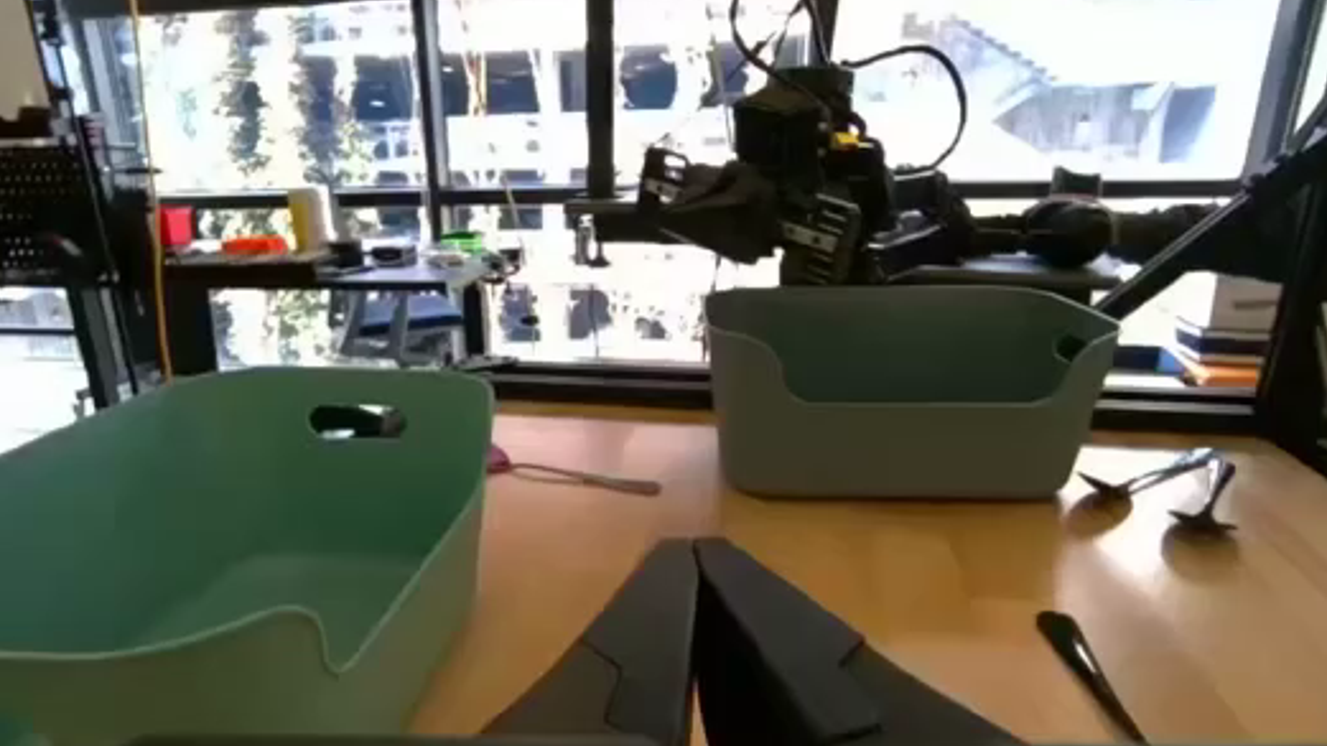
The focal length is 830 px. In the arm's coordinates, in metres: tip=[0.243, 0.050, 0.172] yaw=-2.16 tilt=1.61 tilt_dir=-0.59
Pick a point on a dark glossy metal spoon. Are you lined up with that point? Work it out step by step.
Dark glossy metal spoon: at (1058, 630)
Spot straight below the gripper: below the picture
Offset right in the picture ≈ 0.216 m
Offset up in the picture ≈ 0.272 m
Picture right, in the arm's axes = (cos(yaw), sin(yaw)) = (cos(-2.16), sin(-2.16)) = (-0.556, -0.831)
Picture up, in the arm's axes = (-sin(yaw), cos(yaw)) = (0.831, -0.556)
Move = offset right × picture right + offset up × picture up = 0.216 × (-0.556, -0.831) + 0.272 × (0.831, -0.556) = (0.106, -0.331) m
New position = tip + move = (0.243, 0.050) + (0.106, -0.331) = (0.349, -0.281) m
Length of the move = √(0.106² + (-0.331)²) = 0.348 m
Lined up (within 0.02 m)? 0.348 ≥ 0.02, so no
